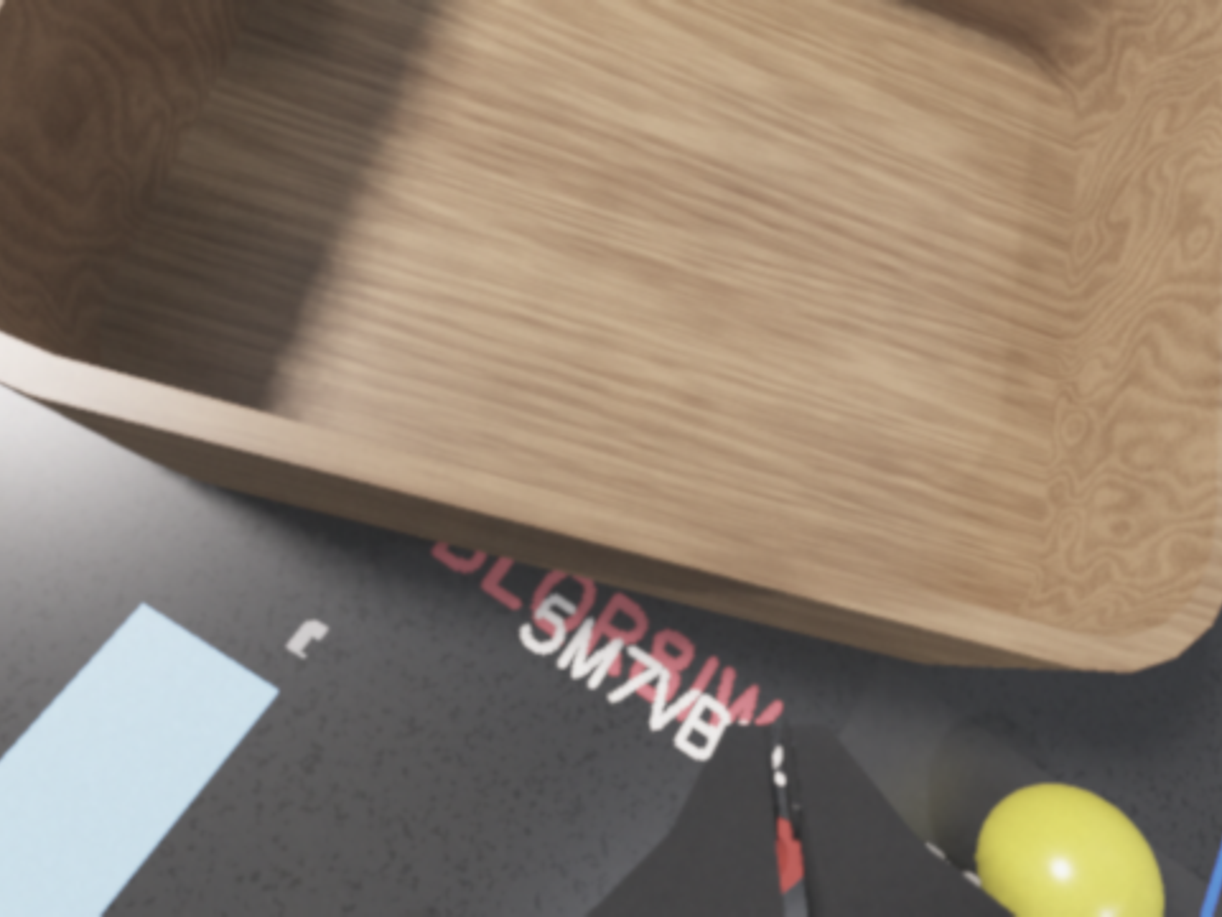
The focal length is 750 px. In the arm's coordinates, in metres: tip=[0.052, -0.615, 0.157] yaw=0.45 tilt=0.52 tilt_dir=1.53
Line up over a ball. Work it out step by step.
Ball: pixel (1067, 857)
Where the gripper would land: (689, 708)
Offset right in the picture ≈ 0.084 m
Offset up in the picture ≈ -0.031 m
Picture right, in the arm's axes = (cos(yaw), sin(yaw)) = (cos(0.45), sin(0.45)) = (0.900, 0.435)
Picture up, in the arm's axes = (-sin(yaw), cos(yaw)) = (-0.435, 0.900)
Move = offset right × picture right + offset up × picture up = 0.084 × (0.900, 0.435) + (-0.031) × (-0.435, 0.900) = (0.089, 0.009) m
Goal = tip + move = (0.052, -0.615) + (0.089, 0.009) = (0.141, -0.606) m
Distance to move = √(0.089² + 0.009²) = 0.089 m
Lined up before moving (within 0.02 m)? 0.089 ≥ 0.02, so no
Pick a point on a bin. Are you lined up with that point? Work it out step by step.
Bin: pixel (635, 286)
Where the gripper would land: (689, 708)
Offset right in the picture ≈ -0.019 m
Offset up in the picture ≈ 0.120 m
Picture right, in the arm's axes = (cos(yaw), sin(yaw)) = (cos(0.45), sin(0.45)) = (0.900, 0.435)
Picture up, in the arm's axes = (-sin(yaw), cos(yaw)) = (-0.435, 0.900)
Move = offset right × picture right + offset up × picture up = -0.019 × (0.900, 0.435) + 0.120 × (-0.435, 0.900) = (-0.069, 0.100) m
Goal = tip + move = (0.052, -0.615) + (-0.069, 0.100) = (-0.017, -0.515) m
Distance to move = √((-0.069)² + 0.100²) = 0.121 m
Lined up (within 0.02 m)? 0.121 ≥ 0.02, so no
